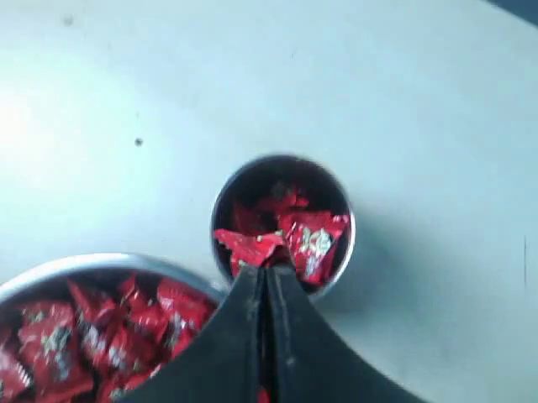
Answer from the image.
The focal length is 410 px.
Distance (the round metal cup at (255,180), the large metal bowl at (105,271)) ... 10 centimetres
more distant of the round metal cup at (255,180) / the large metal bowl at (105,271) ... The large metal bowl
